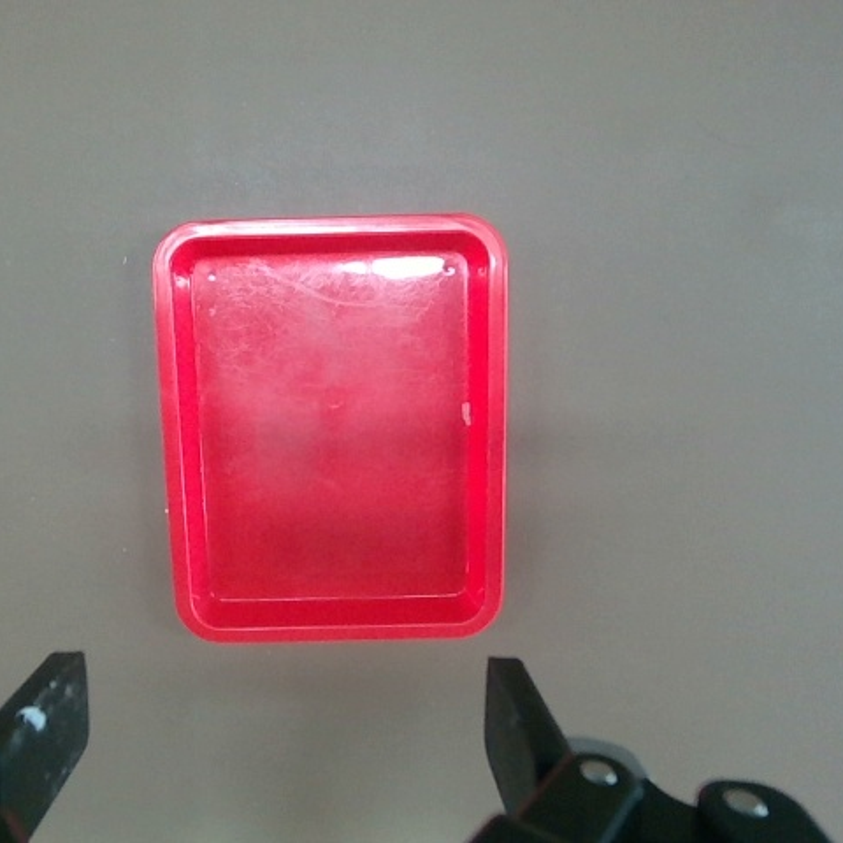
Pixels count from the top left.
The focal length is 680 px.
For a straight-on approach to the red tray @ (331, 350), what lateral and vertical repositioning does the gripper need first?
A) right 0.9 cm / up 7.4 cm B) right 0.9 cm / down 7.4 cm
A
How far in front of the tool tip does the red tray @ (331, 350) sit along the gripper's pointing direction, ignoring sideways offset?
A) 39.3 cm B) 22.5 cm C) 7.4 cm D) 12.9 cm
A
